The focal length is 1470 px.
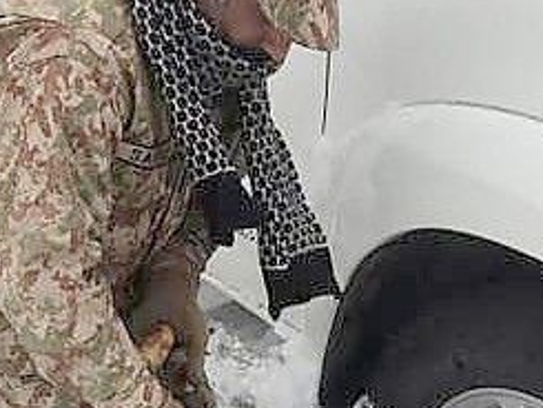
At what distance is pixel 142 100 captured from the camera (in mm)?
2140

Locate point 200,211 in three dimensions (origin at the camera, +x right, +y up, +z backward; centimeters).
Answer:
(-12, -1, -246)

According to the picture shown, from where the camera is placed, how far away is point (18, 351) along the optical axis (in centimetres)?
234

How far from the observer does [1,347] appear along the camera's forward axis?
234cm

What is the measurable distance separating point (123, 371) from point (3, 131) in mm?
382

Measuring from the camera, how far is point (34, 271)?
2030 mm

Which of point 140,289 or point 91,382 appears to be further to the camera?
point 140,289

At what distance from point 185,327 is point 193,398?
0.15 meters

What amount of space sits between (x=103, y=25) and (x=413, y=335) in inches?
30.4

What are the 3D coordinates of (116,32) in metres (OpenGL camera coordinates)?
(-0.22, 0.25, -2.11)

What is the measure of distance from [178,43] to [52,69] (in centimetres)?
19

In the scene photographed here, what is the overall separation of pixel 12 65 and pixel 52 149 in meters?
0.15

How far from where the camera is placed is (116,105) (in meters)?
2.07

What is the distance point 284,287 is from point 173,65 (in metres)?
0.48

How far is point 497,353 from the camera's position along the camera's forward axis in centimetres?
231

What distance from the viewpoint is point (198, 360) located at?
2615 mm

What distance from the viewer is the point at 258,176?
2.35 meters

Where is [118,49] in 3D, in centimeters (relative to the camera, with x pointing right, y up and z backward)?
(-22, 22, -209)

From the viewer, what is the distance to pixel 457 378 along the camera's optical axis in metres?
2.39
